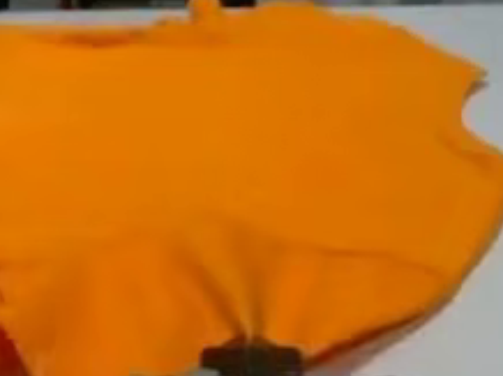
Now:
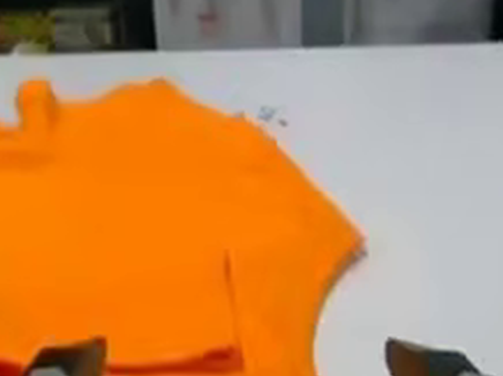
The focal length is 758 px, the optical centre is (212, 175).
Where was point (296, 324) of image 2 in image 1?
[495, 190]
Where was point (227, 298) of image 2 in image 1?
[428, 173]
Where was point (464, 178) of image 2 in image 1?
out of view
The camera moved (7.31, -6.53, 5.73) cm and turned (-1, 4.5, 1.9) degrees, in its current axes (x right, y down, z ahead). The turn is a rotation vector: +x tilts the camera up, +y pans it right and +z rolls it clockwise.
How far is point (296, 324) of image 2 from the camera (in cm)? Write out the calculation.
In image 1: (495, 190)
Lens distortion: small
Corrected for the turn = (495, 190) rotated by (1, -4.5, -1.9) degrees = (429, 168)
Shift in y = 168 - 324 = -156 px
Pixels from centre = 168 - 175 = -7 px
Depth = (focal length * move down - pixels from centre * move ahead) / shift = (758 * (-6.53) - (-7) * 5.73) / (-156) = (-4949.74 - (-40.11)) / (-156) = -4909.63 / (-156) = 31.5 cm
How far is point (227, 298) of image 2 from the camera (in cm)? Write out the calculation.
In image 1: (428, 173)
Lens distortion: small
Corrected for the turn = (428, 173) rotated by (1, -4.5, -1.9) degrees = (365, 154)
Shift in y = 154 - 298 = -144 px
Pixels from centre = 154 - 175 = -21 px
Depth = (focal length * move down - pixels from centre * move ahead) / shift = (758 * (-6.53) - (-21) * 5.73) / (-144) = (-4949.74 - (-120.33)) / (-144) = -4829.41 / (-144) = 33.5 cm
